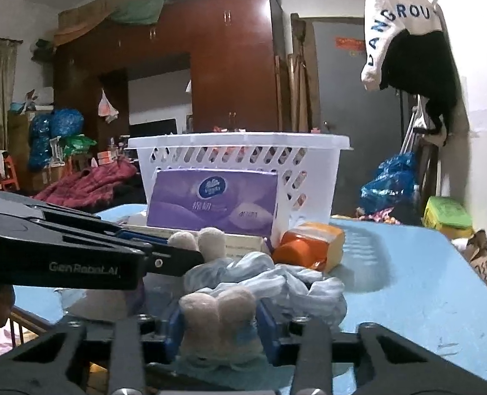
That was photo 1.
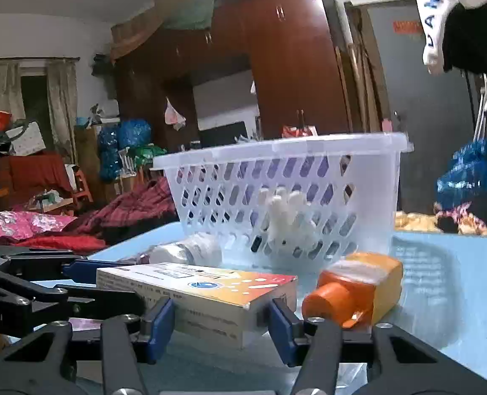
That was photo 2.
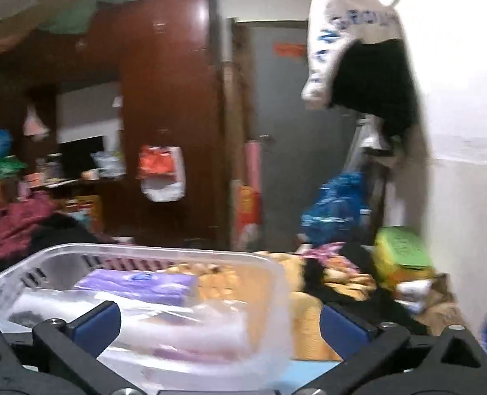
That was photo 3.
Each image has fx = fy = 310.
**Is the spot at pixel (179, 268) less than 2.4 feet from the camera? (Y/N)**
Y

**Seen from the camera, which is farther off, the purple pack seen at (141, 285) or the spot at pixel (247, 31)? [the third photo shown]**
The spot at pixel (247, 31)

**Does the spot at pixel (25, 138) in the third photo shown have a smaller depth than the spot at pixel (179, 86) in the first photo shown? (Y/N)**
Y

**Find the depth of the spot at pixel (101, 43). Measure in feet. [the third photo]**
Around 7.6 feet

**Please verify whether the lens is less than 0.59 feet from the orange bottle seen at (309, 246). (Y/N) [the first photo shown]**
N

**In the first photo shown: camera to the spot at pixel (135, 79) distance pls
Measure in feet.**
Around 11.1 feet

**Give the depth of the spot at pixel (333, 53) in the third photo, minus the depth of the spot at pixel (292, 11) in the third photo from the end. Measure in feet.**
-5.9 feet

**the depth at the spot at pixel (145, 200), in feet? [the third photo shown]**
Around 8.2 feet

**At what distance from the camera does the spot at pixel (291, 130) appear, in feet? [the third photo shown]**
Around 8.5 feet

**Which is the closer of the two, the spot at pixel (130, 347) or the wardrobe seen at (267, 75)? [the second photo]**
The spot at pixel (130, 347)

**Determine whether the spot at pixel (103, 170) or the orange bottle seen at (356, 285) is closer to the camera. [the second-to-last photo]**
The orange bottle seen at (356, 285)

